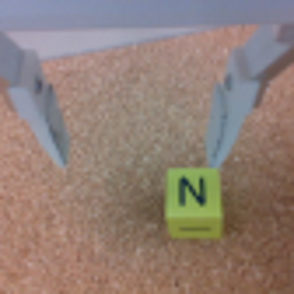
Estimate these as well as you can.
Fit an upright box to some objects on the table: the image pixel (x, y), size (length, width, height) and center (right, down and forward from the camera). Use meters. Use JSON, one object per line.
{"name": "yellow-green letter cube", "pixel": [194, 208], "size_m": [0.037, 0.036, 0.036], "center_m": [0.032, 0.039, 0.245]}

